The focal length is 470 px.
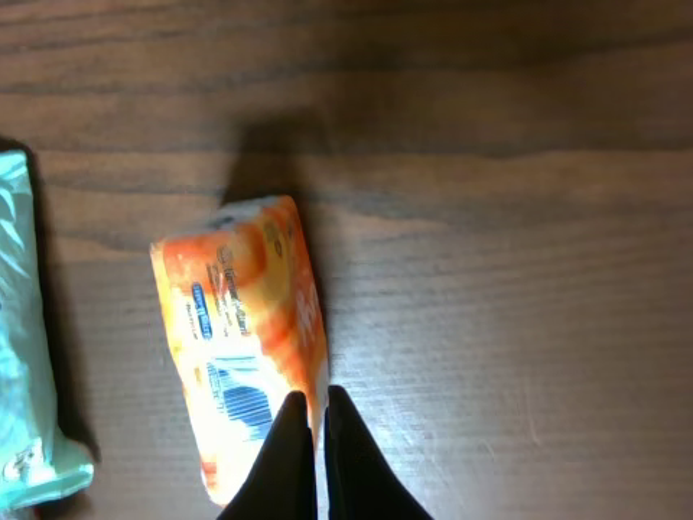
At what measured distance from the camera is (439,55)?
0.14m

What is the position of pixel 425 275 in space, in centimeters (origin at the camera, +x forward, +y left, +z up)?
(15.7, -2.6, -0.5)

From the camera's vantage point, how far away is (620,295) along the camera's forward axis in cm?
15.7

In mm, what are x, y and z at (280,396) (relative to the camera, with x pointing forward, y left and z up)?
(115, 16, -34)

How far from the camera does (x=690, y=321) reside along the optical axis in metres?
0.16

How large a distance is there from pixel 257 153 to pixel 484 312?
0.09 m

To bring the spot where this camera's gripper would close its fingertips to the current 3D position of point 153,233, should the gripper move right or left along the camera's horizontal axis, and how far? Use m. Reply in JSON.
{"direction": "left", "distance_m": 0.057}

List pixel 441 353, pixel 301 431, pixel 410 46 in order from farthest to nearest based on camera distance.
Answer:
pixel 441 353 > pixel 410 46 > pixel 301 431

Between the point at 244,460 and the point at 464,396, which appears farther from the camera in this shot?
the point at 464,396

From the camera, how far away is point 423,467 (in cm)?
17.6

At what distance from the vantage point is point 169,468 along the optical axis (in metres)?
0.18

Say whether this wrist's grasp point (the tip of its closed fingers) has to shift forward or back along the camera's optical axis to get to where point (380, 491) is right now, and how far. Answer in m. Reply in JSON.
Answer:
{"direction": "back", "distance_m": 0.037}

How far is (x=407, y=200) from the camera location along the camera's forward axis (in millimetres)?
151

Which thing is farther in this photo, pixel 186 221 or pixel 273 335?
pixel 186 221

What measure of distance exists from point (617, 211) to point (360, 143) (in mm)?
81

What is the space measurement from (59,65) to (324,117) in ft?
0.28

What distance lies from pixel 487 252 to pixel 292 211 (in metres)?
0.06

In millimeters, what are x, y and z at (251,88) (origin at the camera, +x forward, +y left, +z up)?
(143, 29, 53)

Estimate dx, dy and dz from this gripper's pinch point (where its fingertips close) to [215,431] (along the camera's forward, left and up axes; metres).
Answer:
(0.020, 0.024, -0.008)

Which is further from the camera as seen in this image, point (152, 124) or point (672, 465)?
point (672, 465)

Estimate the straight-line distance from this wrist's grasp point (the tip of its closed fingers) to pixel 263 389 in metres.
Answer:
0.02

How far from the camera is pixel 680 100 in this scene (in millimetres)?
142

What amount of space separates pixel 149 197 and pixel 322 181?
0.193 ft

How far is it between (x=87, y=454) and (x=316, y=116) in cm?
15.7

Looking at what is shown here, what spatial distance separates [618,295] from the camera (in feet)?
0.52

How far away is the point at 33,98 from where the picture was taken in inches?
5.69

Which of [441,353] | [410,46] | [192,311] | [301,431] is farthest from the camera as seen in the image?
[441,353]
